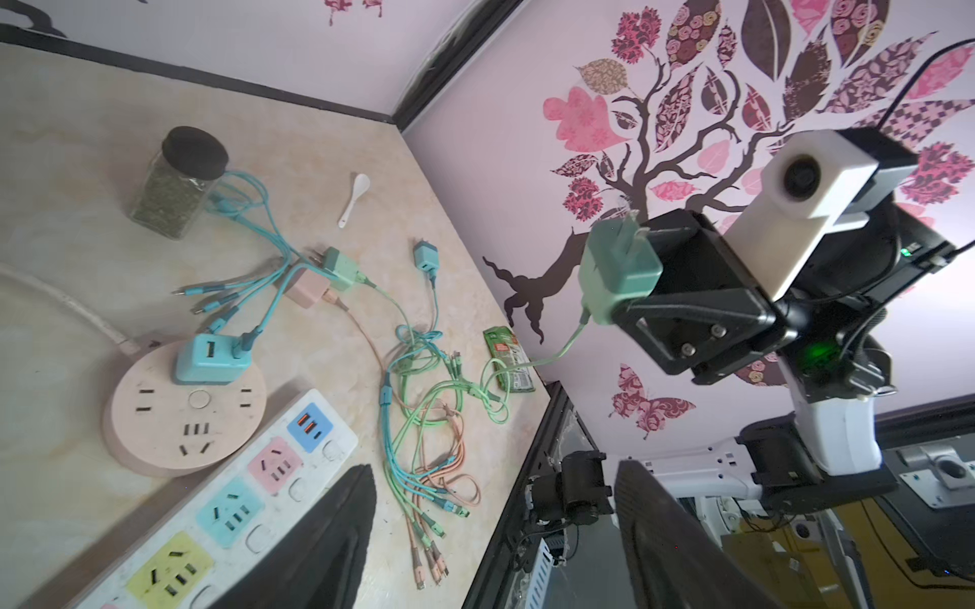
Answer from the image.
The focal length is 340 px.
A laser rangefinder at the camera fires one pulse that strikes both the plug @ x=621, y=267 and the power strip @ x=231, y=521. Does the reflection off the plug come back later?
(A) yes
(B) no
B
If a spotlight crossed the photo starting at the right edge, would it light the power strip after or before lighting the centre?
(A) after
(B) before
A
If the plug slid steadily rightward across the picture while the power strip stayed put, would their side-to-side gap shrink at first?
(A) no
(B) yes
A
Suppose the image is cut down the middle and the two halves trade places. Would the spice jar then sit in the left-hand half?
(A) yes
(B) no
B
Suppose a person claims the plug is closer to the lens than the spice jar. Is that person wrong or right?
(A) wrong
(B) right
B
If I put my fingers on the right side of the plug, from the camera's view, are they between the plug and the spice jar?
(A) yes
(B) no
B
